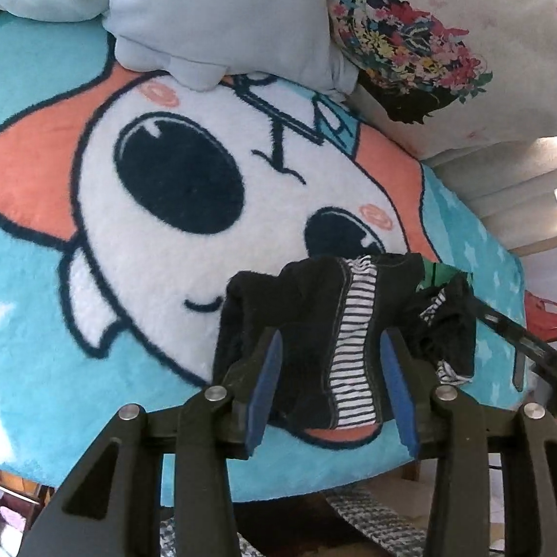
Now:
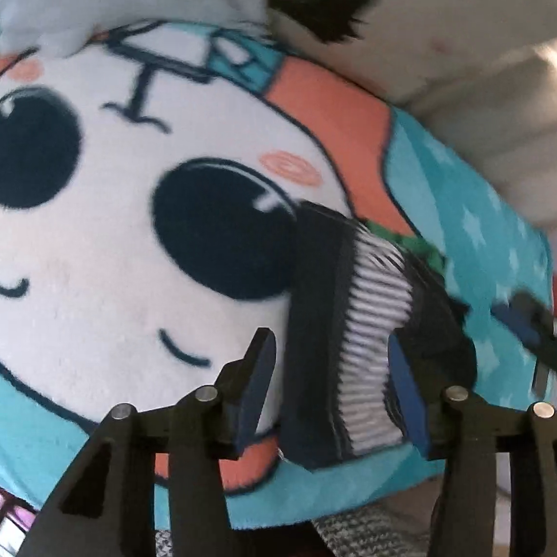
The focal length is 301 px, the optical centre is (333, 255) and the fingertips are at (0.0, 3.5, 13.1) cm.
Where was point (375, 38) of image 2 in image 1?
[430, 125]
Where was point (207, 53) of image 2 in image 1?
[315, 117]
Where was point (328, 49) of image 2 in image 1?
[392, 123]
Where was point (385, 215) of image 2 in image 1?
[424, 249]
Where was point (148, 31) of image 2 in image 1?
[266, 85]
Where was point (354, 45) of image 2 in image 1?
[415, 126]
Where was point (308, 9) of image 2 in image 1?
[392, 98]
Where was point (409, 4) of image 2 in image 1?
[464, 111]
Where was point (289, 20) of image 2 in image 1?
[371, 98]
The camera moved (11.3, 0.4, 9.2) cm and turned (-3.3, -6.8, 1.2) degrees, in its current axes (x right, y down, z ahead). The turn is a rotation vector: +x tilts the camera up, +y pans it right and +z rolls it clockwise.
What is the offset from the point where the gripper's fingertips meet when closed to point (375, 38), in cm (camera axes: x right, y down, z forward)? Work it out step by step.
Same point in image 1: (430, 125)
Lens distortion: too large to triangulate
Depth ≈ 19.3 cm
Right of the camera ≈ 3.4 cm
Down from the camera ≈ -17.4 cm
From the fingertips = (right, down, depth) - fingertips = (3.4, -17.4, 19.3) - (0.0, 3.5, 13.1) = (3.4, -20.9, 6.2) cm
Between the fingers? no
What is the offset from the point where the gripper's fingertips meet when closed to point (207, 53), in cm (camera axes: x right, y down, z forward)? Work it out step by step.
Same point in image 1: (315, 117)
Lens distortion: too large to triangulate
Depth ≈ 18.8 cm
Right of the camera ≈ -10.2 cm
Down from the camera ≈ -16.4 cm
From the fingertips = (right, down, depth) - fingertips = (-10.2, -16.4, 18.8) - (0.0, 3.5, 13.1) = (-10.2, -19.9, 5.7) cm
Between the fingers? no
